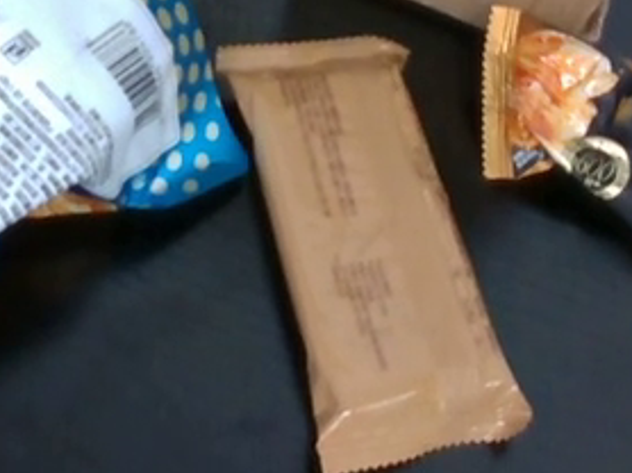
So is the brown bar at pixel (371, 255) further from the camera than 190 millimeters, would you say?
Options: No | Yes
Yes
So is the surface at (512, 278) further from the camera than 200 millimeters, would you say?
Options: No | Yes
Yes
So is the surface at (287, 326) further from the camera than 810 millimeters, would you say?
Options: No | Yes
No
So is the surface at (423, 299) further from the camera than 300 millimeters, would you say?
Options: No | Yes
Yes
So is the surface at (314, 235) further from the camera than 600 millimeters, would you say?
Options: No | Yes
No
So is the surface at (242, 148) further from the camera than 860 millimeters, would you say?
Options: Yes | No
No
